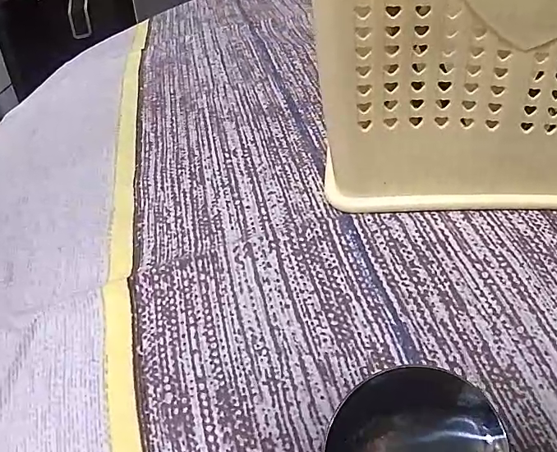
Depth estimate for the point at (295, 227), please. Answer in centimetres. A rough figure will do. 19 centimetres
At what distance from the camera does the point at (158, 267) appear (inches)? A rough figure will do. 7 inches
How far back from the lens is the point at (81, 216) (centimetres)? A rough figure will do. 23 centimetres
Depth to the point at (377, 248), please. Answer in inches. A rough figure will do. 7 inches
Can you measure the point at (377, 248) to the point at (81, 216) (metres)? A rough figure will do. 0.14 metres
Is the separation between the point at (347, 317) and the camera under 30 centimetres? Yes
